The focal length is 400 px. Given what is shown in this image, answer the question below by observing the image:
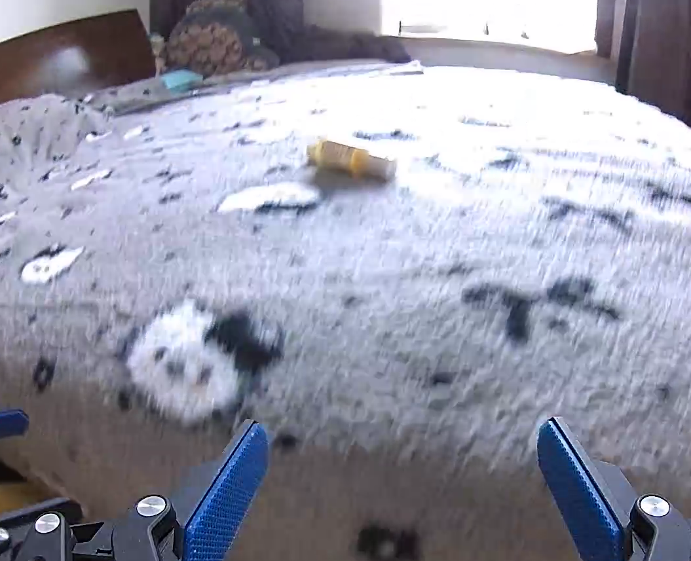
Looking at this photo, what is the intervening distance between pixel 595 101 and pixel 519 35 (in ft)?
3.810

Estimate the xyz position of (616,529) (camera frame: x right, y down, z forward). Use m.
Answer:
(0.051, 0.048, 0.054)

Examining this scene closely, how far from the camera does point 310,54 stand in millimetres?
1588

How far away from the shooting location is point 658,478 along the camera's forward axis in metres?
0.110

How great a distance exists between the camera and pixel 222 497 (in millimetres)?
82

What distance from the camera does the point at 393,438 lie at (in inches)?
5.97

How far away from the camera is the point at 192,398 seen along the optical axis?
0.589 feet

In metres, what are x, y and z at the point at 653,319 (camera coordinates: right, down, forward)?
(0.164, 0.017, 0.170)

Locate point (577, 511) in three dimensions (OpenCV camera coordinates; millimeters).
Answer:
(52, 53, 70)

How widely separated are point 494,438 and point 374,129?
0.455 meters

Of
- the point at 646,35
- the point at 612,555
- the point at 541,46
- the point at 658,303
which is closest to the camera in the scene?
the point at 612,555

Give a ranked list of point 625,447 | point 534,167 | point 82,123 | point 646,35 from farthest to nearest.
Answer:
point 646,35 → point 82,123 → point 534,167 → point 625,447

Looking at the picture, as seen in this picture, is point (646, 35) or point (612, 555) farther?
point (646, 35)

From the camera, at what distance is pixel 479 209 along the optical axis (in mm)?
293

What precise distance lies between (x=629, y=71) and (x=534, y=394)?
1.761 meters

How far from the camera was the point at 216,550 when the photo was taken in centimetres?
7.2

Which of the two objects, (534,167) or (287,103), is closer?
(534,167)

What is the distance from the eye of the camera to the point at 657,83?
44.71 inches

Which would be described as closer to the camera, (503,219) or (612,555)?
(612,555)

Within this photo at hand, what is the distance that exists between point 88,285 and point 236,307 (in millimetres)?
154

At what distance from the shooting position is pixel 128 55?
4.693 ft

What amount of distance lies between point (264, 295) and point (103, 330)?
11.5 cm

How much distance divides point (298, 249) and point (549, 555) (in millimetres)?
230
